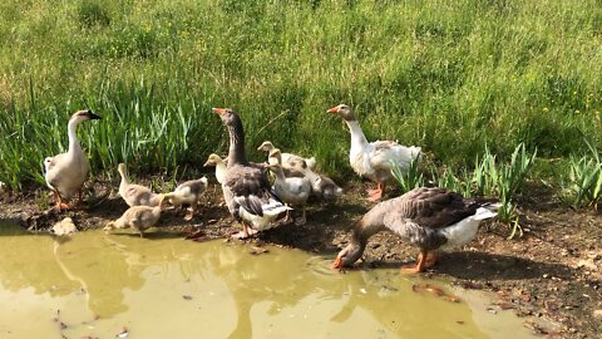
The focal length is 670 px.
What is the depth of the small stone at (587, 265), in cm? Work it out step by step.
Edge pixels: (577, 263), (598, 269)
True size ≈ 19.8 cm
Size in pixels = sqrt((598 - 577)^2 + (269 - 263)^2) = 22 px
Distance from the camera = focal length * true size / size in pixels = 670 * 19.8 / 22 = 603.0 cm
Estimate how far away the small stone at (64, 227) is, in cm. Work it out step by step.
Edge pixels: (53, 234), (74, 222)
True size ≈ 24.0 cm
Size in pixels = sqrt((74 - 53)^2 + (234 - 222)^2) = 24 px
Distance from the camera = focal length * true size / size in pixels = 670 * 24.0 / 24 = 670.0 cm
